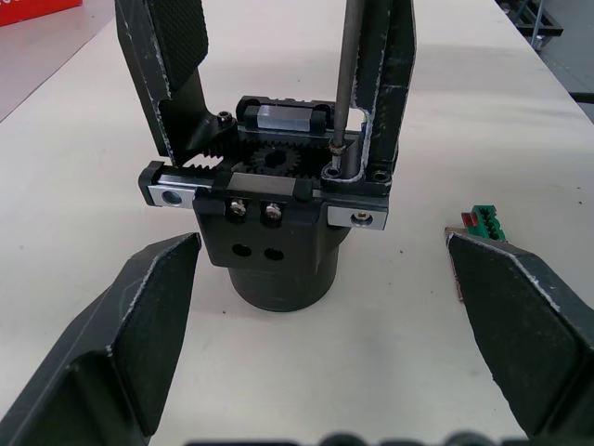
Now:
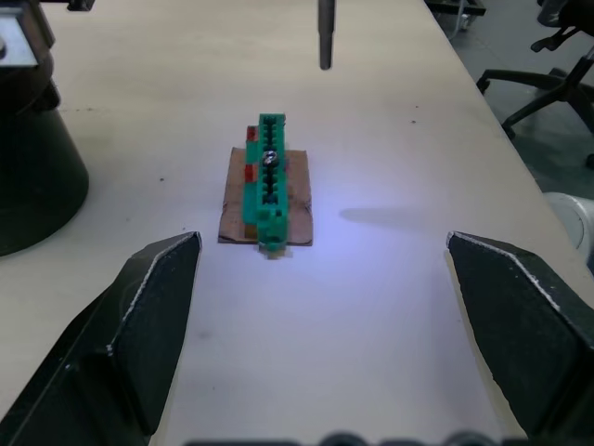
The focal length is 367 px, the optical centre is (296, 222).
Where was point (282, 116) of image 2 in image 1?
[493, 207]
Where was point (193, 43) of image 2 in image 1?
hidden
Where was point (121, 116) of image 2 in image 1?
hidden
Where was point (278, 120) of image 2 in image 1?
[490, 211]
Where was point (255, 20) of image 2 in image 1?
[415, 104]
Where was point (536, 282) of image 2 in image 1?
on the gripper
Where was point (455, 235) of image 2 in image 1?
on the gripper
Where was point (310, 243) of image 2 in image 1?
hidden
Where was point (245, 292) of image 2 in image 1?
hidden
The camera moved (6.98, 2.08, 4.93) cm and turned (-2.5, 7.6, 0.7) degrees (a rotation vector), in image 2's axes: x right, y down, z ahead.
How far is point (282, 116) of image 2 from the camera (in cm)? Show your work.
Match in image 1: (493, 207)
Lens distortion: small
With the camera's turn undone = (493, 207) rotated by (2.5, -7.6, -0.7) degrees = (434, 190)
Shift in x = 434 − 282 = 152 px
Pixels from centre = 434 − 296 = 138 px
Depth = (focal length × move right − pixels from centre × move ahead) / shift = (367 × 6.98 − 138 × 4.93) / 152 = (2561.66 − 680.34) / 152 = 1881.32 / 152 = 12.4 cm
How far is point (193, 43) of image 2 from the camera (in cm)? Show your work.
Match in image 1: hidden, so can't triangulate
Depth by eye ≈ 18.3 cm
